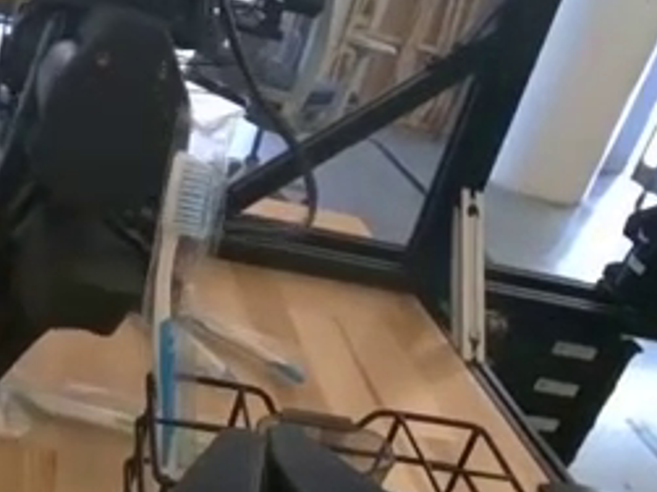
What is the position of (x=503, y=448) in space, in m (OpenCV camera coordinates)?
(0.115, 0.137, 0.588)

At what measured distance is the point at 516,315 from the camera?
82.2cm

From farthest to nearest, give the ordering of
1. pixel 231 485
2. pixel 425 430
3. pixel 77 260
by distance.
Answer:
pixel 425 430, pixel 77 260, pixel 231 485

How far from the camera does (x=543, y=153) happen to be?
4.326 meters

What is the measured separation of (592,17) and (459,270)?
3.696m

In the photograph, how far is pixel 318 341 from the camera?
2.116 ft

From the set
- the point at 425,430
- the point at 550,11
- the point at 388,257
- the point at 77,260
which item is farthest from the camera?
the point at 388,257

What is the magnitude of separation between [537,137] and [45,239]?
4.105 metres

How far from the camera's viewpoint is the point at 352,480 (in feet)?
0.288

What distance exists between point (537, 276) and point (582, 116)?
11.766ft

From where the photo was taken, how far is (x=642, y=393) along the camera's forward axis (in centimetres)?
298.1

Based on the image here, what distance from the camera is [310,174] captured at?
0.700m

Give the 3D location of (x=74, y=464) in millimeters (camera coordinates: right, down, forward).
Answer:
(-132, 114, 422)

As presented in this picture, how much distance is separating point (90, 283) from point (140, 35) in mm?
111

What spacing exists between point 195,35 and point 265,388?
261mm

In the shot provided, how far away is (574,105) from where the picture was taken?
13.954 feet

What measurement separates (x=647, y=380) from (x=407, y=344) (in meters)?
2.632

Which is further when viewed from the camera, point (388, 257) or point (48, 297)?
point (388, 257)

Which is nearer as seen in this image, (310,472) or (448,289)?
(310,472)

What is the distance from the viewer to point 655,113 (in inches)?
181.21

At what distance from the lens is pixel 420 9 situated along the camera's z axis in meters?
4.614

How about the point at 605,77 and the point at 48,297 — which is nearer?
the point at 48,297

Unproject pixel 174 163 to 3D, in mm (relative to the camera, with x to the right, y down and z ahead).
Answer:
(-63, -33, 342)
